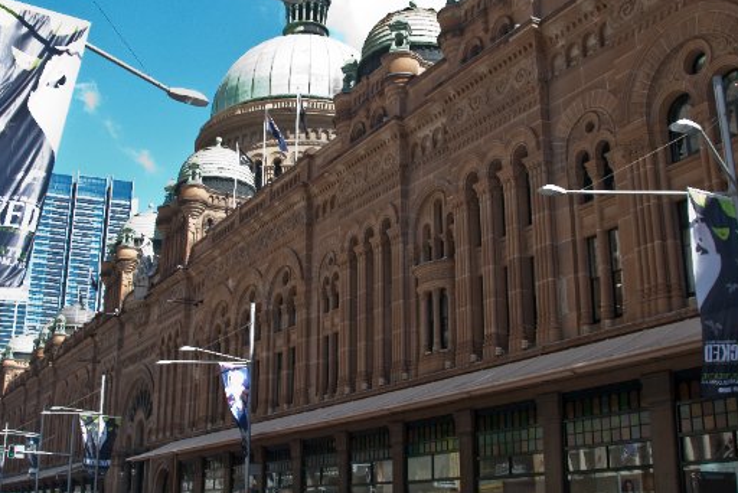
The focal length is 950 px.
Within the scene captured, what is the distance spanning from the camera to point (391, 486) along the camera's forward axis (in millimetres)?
36030

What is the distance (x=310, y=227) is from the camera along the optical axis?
1826 inches

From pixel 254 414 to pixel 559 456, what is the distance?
989 inches

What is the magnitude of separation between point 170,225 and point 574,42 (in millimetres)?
44127

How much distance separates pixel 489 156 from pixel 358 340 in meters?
11.0

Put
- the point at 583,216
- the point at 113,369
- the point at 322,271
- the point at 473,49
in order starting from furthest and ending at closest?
the point at 113,369, the point at 322,271, the point at 473,49, the point at 583,216

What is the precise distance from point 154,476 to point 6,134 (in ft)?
182

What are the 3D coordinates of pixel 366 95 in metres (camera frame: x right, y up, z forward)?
(-0.11, 6.98, 43.99)

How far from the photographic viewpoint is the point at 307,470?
139 feet

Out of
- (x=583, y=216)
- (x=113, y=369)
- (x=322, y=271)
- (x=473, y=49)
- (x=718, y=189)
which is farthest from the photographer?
(x=113, y=369)

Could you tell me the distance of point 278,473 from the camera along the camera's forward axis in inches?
1770

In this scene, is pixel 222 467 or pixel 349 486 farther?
pixel 222 467

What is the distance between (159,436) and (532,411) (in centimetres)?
4031

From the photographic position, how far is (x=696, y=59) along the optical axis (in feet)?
86.7

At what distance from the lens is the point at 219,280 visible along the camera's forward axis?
57115mm

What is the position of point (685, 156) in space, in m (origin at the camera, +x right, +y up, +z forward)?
(8.60, 2.45, 26.05)

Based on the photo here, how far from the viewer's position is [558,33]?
31077 millimetres

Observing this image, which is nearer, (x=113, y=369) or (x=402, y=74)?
(x=402, y=74)

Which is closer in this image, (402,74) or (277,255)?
(402,74)

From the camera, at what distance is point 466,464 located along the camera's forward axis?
31.5 metres

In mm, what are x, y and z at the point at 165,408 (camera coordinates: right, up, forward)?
(-13853, -11009, 64010)

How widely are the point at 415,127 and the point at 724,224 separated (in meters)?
20.7

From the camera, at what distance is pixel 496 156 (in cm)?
3304
